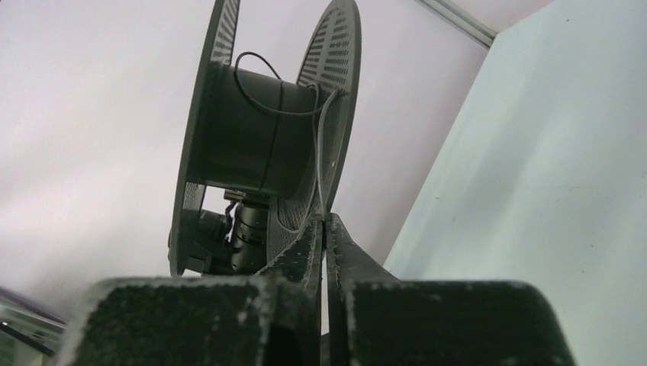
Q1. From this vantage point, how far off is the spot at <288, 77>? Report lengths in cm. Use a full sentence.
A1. The spot at <288, 77> lies at roughly 74.6 centimetres from the camera.

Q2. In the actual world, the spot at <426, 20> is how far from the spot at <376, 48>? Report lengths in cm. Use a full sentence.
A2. The vector from the spot at <426, 20> to the spot at <376, 48> has a length of 15.7 centimetres.

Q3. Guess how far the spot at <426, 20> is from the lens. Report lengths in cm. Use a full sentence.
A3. From where the picture was taken, the spot at <426, 20> is about 81.6 centimetres away.

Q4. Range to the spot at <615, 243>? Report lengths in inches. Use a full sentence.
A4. The range from the camera to the spot at <615, 243> is 12.4 inches.

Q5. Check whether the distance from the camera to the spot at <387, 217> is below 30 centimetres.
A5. Nope.

